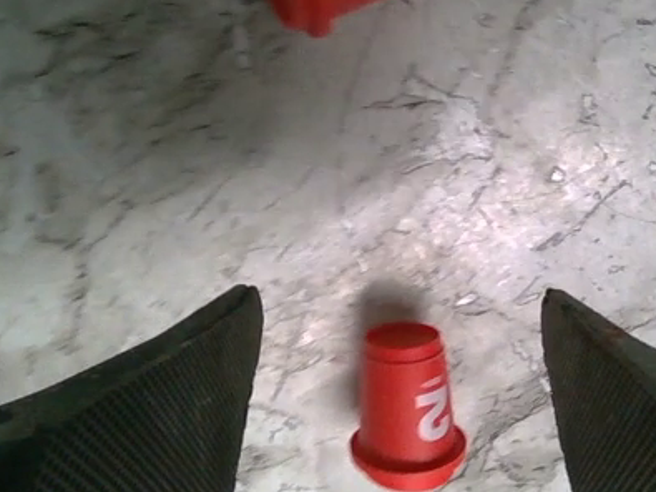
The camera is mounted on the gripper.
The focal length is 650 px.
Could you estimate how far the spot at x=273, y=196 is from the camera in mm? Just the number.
192
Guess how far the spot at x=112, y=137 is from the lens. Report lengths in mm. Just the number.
183
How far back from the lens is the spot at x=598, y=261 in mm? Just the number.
207
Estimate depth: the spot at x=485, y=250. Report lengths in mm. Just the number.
203
